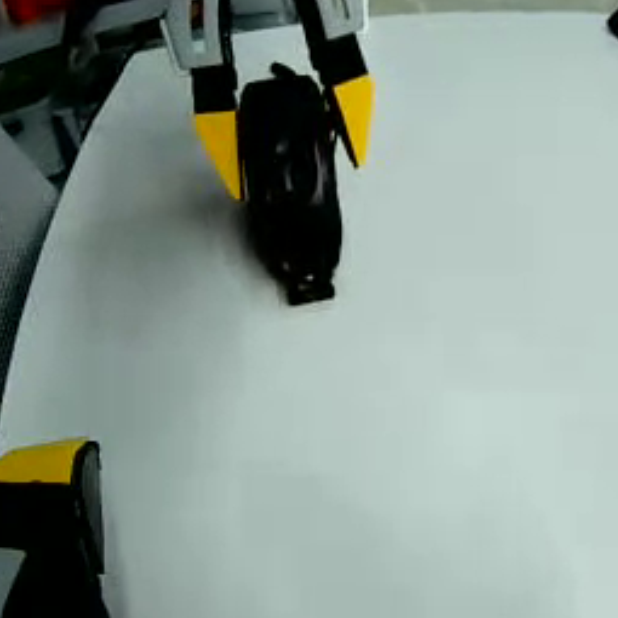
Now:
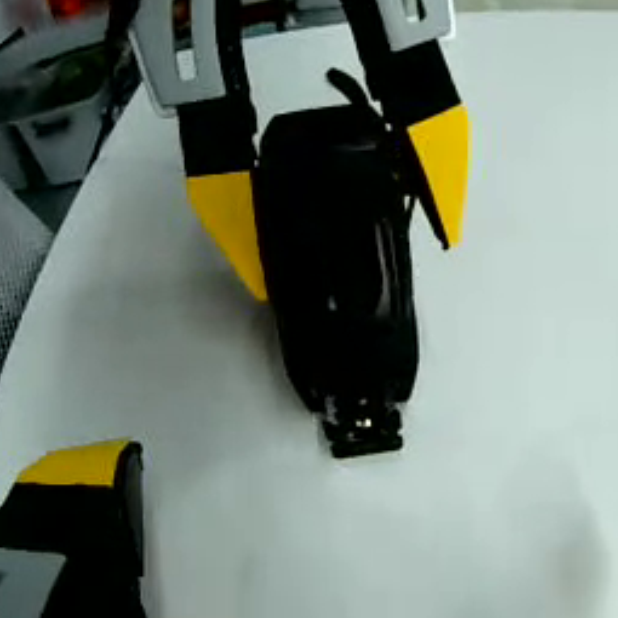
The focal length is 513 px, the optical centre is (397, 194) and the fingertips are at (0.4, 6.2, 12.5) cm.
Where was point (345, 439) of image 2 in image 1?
[296, 289]
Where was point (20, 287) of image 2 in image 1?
[35, 232]
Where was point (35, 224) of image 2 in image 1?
[42, 181]
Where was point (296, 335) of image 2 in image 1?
[260, 218]
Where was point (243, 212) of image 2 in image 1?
[229, 137]
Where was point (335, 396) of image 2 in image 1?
[288, 261]
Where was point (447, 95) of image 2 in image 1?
[359, 68]
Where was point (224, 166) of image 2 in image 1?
[219, 107]
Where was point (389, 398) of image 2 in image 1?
[323, 260]
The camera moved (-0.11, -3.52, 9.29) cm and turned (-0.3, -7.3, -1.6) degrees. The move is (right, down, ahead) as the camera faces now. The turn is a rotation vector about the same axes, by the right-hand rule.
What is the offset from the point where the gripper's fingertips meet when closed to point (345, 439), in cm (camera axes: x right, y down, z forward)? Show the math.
Match in image 1: (296, 289)
Lens distortion: too large to triangulate
Estimated depth ≈ 15.3 cm
Right of the camera ≈ -1.7 cm
Down from the camera ≈ 8.0 cm
From the fingertips = (right, down, depth) - fingertips = (-1.7, 8.0, 15.3) - (0.4, 6.2, 12.5) = (-2.1, 1.8, 2.8) cm
Is that point where the fingertips would close? no
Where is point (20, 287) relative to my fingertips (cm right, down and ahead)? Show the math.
Match in image 1: (35, 232)
Lens distortion: large, but it has little effect on this depth
Without the rotation = (35, 232) rotated by (0.3, 7.3, 1.6) degrees = (125, 218)
Shift in x = 125 - 20 = 105 px
Pixels from centre = 125 - 397 = -272 px
Depth = (focal length × move right - pixels from centre × move ahead) / shift = (513 × (-0.11) - (-272) × 9.29) / 105 = (-56.43 - (-2526.88)) / 105 = 2470.45 / 105 = 23.5 cm
Right of the camera ≈ -21.7 cm
Down from the camera ≈ 5.3 cm
From the fingertips = (right, down, depth) - fingertips = (-21.7, 5.3, 23.5) - (0.4, 6.2, 12.5) = (-22.1, -0.9, 11.0) cm
Is that point where the fingertips would close? no
